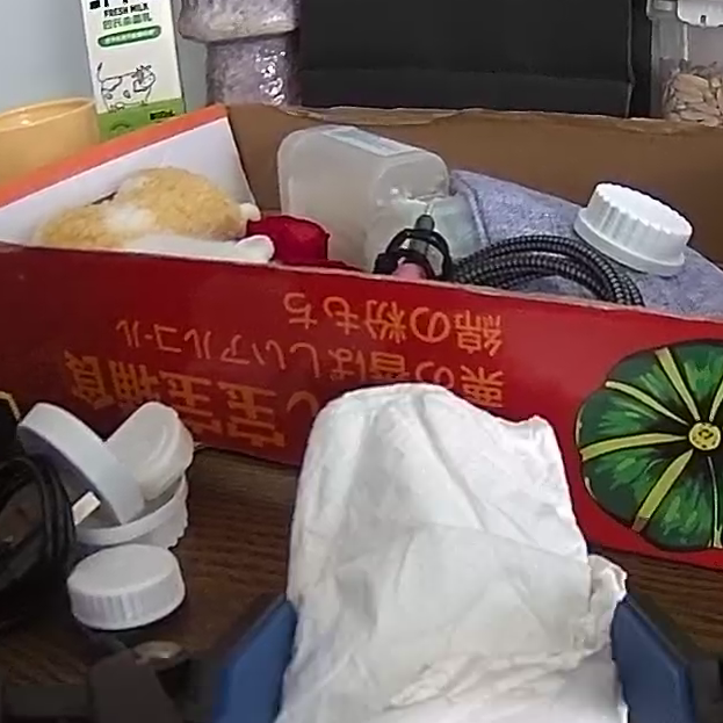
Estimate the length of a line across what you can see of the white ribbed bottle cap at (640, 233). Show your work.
Physical size ≈ 3.9 cm
Endpoints: (584, 205), (687, 257)
Apparent size = √((687 − 584)² + (257 − 205)²) = 115 px
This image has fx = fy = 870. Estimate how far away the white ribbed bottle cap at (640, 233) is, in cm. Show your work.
Distance from the camera = focal length × physical size ÷ apparent size = 870 × 3.9 ÷ 115 = 29.5 cm
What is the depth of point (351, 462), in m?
0.169
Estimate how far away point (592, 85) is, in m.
0.554
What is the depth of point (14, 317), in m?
0.263
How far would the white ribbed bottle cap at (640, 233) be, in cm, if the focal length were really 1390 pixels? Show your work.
Distance from the camera = focal length × physical size ÷ apparent size = 1390 × 3.9 ÷ 115 = 47.1 cm
